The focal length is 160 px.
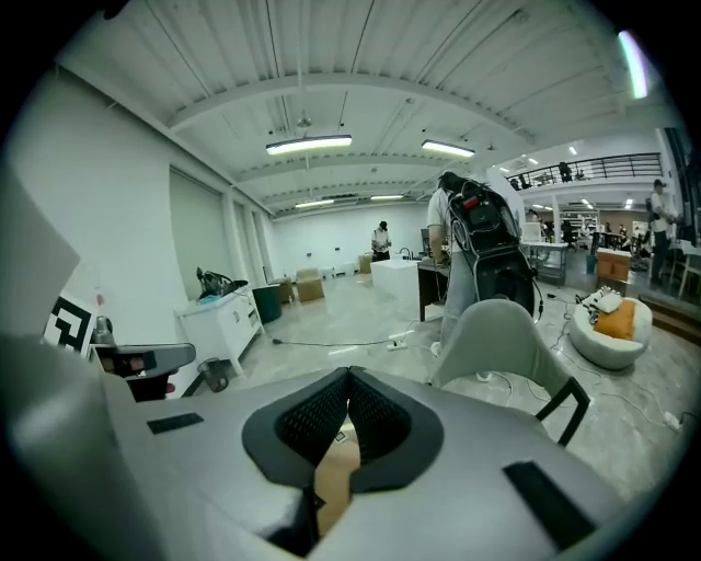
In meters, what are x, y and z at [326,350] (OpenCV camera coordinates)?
(-0.267, 0.686, 1.723)

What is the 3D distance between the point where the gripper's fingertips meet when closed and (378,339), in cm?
178.4

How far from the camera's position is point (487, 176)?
311.7cm

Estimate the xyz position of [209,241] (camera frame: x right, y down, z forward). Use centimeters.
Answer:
(-226.1, -72.6, 211.8)

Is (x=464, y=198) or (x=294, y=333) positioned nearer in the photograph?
(x=464, y=198)

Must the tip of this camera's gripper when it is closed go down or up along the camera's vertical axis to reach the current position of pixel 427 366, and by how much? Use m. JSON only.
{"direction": "down", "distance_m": 0.610}

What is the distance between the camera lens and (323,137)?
68.04 inches

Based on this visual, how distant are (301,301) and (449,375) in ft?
11.38

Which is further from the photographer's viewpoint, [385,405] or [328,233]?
[328,233]

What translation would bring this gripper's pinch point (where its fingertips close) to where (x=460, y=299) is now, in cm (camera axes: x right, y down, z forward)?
(71.8, 3.0, 85.8)

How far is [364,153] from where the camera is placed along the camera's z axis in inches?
110.69

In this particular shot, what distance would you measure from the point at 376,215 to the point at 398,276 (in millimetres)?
3120

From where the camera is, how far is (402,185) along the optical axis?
14.696 feet

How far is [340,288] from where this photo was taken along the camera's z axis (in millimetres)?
4254

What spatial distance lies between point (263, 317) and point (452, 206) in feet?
9.62

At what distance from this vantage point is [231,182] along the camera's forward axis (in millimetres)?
2384

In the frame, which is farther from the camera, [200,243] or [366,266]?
[366,266]

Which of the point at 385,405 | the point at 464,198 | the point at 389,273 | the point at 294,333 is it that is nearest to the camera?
the point at 385,405

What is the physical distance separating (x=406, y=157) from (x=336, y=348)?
398.7 cm

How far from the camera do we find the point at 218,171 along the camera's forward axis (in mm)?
1917

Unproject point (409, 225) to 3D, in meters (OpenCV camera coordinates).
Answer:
(1.903, -2.045, 5.120)

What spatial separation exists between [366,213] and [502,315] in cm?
513.4

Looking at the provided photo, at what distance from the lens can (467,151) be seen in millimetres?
2171

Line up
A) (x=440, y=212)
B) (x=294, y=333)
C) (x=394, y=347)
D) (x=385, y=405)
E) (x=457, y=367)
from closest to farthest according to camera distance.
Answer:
(x=385, y=405) → (x=457, y=367) → (x=440, y=212) → (x=394, y=347) → (x=294, y=333)

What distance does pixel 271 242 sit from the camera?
181.04 inches

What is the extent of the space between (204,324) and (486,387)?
2342 millimetres

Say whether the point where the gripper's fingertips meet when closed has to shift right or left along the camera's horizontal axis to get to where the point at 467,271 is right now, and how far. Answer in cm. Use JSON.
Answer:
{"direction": "right", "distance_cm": 70.8}
